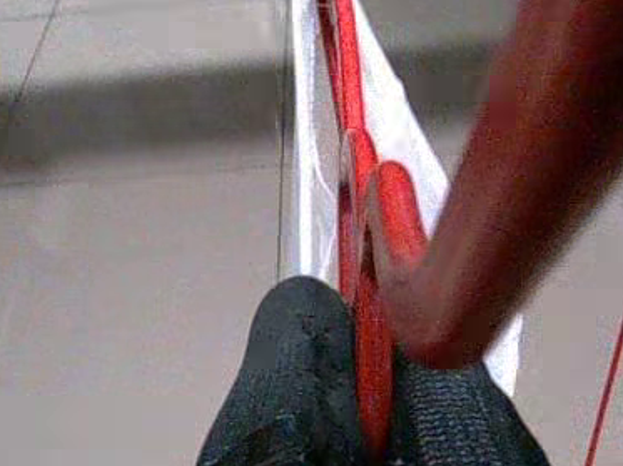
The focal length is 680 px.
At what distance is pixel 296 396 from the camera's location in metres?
0.070

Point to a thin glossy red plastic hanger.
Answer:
[358,212]

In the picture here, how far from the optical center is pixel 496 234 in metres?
0.070

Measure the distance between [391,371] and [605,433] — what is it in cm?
91.2

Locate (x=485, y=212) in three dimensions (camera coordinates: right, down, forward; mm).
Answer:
(18, -2, 70)

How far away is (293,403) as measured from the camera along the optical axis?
6.9 cm

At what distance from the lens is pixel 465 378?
65 mm

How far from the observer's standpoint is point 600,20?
0.214 ft

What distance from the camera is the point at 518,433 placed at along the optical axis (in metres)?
0.066

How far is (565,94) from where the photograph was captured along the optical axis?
66 millimetres

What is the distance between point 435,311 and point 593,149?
0.074 ft

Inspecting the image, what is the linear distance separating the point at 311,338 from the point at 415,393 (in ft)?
0.070

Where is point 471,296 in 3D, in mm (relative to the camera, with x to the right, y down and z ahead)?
(17, 7, 70)

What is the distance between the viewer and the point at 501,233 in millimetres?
70
